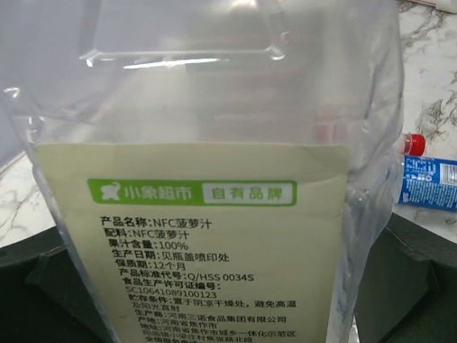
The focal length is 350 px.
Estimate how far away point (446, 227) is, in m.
0.421
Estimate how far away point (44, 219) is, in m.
0.494
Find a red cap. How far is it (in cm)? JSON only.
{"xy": [417, 139], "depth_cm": 46.6}
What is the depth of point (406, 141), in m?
0.478
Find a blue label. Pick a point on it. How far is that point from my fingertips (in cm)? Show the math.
Where the fingertips would meet: at (245, 191), depth ≈ 14.9 cm
Blue label: at (435, 184), depth ≈ 39.9 cm
Ahead = object depth − fingertip depth = 39.9 − 14.9 = 25.0 cm
Right of the fingertips ≈ 20.4 cm
Down from the fingertips ≈ 2.5 cm
Straight-line distance = √(ahead² + right² + down²) = √(25.0² + 20.4² + 2.5²) = 32.4 cm
